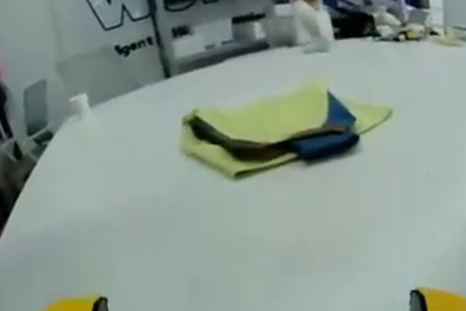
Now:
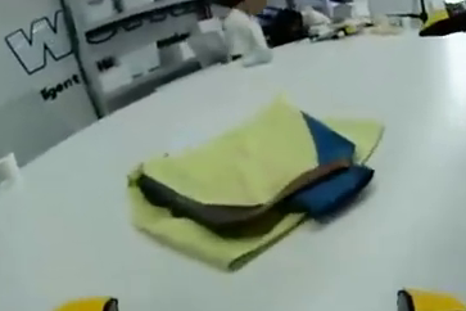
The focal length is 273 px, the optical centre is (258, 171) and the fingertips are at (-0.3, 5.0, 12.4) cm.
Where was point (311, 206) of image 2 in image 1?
[302, 149]
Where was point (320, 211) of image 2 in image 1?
[307, 154]
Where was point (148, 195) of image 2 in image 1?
[195, 130]
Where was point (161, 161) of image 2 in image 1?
[211, 109]
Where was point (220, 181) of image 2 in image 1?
[248, 126]
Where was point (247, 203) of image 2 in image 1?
[260, 141]
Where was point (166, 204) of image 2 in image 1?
[205, 137]
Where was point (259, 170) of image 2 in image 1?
[278, 123]
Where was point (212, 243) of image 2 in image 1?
[229, 161]
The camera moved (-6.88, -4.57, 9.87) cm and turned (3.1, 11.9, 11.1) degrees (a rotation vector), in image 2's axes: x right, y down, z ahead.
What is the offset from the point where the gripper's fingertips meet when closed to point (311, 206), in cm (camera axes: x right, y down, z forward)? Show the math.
In image 1: (302, 149)
Lens distortion: small
Corrected for the turn = (302, 149) rotated by (-3.1, -11.9, -11.1) degrees = (242, 161)
Shift in x = 242 − 311 = -69 px
Pixels from centre = 242 − 258 = -16 px
Depth = (focal length × move right − pixels from centre × move ahead) ÷ shift = (273 × (-6.88) − (-16) × 9.87) ÷ (-69) = (-1878.24 − (-157.92)) ÷ (-69) = -1720.32 ÷ (-69) = 24.9 cm
Right of the camera = (x − centre x) × depth ÷ focal length = (311 − 258) × 24.9 ÷ 273 = 4.8 cm
Down from the camera = (y − centre y) × depth ÷ focal length = (206 − 171) × 24.9 ÷ 273 = 3.2 cm
Offset = (right, down, depth) − fingertips = (4.8, 3.2, 24.9) − (-0.3, 5.0, 12.4) = (5.1, -1.8, 12.5) cm
Between the fingers? no
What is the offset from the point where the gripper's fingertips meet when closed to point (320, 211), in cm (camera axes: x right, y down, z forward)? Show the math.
In image 1: (307, 154)
Lens distortion: small
Corrected for the turn = (307, 154) rotated by (-3.1, -11.9, -11.1) degrees = (247, 165)
Shift in x = 247 − 320 = -73 px
Pixels from centre = 247 − 258 = -11 px
Depth = (focal length × move right − pixels from centre × move ahead) ÷ shift = (273 × (-6.88) − (-11) × 9.87) ÷ (-73) = (-1878.24 − (-108.57)) ÷ (-73) = -1769.67 ÷ (-73) = 24.2 cm
Right of the camera = (x − centre x) × depth ÷ focal length = (320 − 258) × 24.2 ÷ 273 = 5.5 cm
Down from the camera = (y − centre y) × depth ÷ focal length = (211 − 171) × 24.2 ÷ 273 = 3.5 cm
Offset = (right, down, depth) − fingertips = (5.5, 3.5, 24.2) − (-0.3, 5.0, 12.4) = (5.8, -1.5, 11.8) cm
Between the fingers? no
